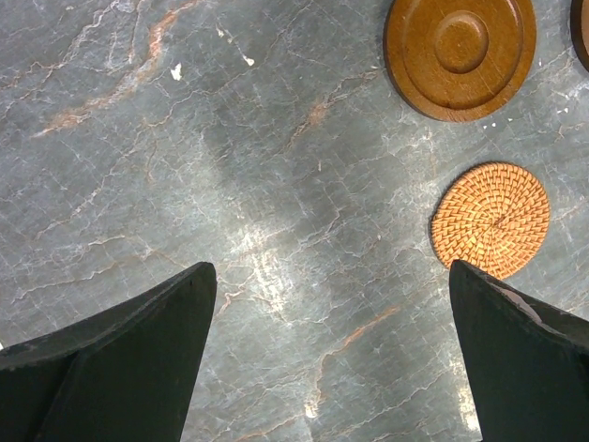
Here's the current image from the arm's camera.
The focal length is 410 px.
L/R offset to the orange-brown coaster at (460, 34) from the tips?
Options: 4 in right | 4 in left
4 in right
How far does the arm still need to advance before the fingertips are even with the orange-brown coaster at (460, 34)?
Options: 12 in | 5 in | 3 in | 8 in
8 in
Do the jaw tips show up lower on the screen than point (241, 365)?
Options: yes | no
no
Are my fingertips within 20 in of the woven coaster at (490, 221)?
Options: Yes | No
Yes
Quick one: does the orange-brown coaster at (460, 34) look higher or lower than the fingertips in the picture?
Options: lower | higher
higher
